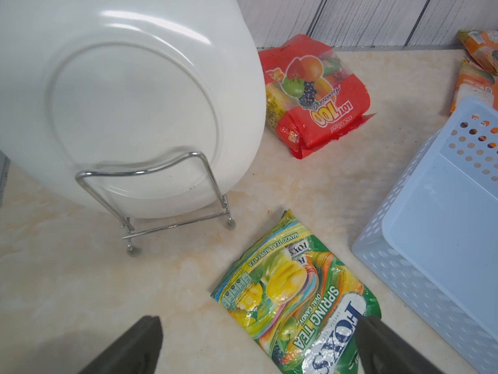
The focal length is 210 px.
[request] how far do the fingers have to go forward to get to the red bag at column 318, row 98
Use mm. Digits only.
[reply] 256
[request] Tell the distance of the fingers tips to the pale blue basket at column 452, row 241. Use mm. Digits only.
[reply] 335
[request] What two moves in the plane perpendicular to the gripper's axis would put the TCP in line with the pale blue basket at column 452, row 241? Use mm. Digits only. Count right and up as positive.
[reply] [274, -90]
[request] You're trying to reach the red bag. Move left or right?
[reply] right
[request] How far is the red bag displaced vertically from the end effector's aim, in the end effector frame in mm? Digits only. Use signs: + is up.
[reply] 73
